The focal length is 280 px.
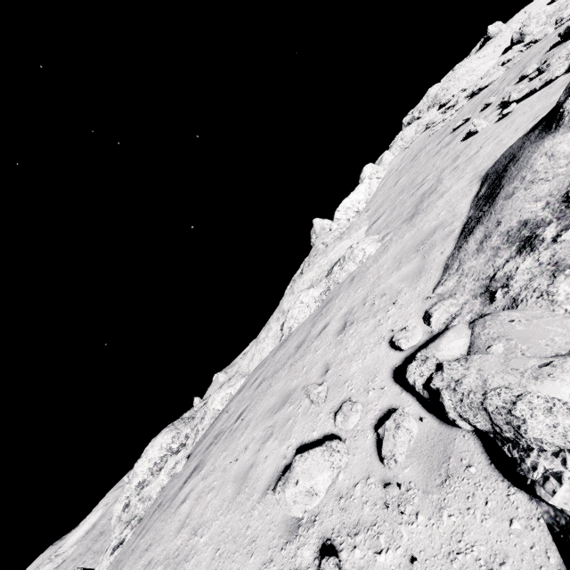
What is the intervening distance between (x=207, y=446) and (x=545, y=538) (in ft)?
30.6

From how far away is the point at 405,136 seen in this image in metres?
44.6

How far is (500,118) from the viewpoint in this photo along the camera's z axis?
37.8ft

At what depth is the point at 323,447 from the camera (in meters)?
4.11

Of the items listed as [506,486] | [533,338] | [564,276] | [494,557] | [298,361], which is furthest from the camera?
[298,361]

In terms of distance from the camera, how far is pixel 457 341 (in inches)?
149

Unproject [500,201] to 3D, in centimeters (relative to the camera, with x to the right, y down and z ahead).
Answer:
(401, -155, 530)

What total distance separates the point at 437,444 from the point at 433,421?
0.31m

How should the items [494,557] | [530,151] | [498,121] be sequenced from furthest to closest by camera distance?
[498,121] > [530,151] > [494,557]

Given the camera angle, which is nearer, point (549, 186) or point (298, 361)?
point (549, 186)

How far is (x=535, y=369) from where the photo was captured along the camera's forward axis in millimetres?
2662

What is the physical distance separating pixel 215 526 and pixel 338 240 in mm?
13926

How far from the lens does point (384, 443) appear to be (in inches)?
142

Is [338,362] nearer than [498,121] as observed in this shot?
Yes

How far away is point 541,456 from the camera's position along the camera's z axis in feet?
7.75

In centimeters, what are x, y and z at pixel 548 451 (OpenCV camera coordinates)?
(217, 137, 235)

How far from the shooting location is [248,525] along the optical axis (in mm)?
4668

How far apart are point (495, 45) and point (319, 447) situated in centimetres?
8520

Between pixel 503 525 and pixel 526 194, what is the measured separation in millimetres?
4732

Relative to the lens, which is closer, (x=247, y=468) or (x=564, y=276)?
(x=564, y=276)

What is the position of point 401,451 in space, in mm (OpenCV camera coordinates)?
(1381, 1984, 3387)

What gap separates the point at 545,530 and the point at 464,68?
83452 millimetres

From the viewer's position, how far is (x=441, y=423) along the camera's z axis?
138 inches
